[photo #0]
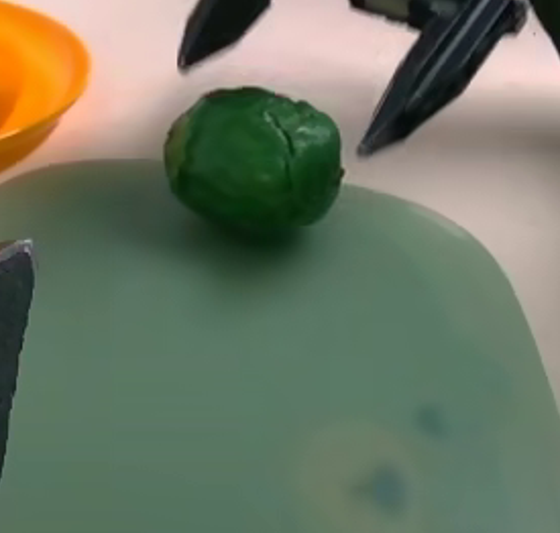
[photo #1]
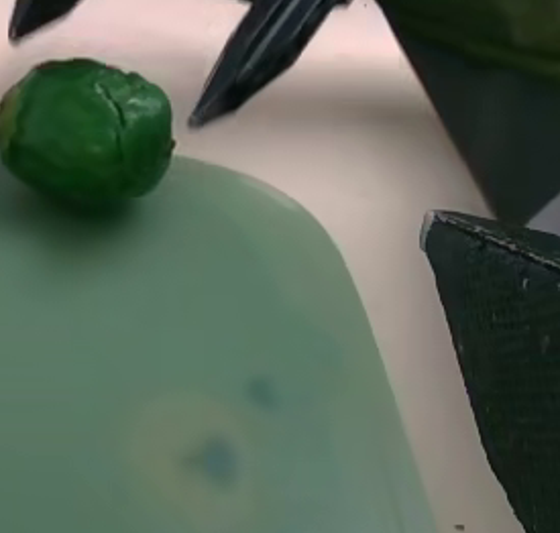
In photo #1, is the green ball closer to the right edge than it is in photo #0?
No

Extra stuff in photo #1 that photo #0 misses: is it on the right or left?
Right

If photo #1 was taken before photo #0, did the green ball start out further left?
Yes

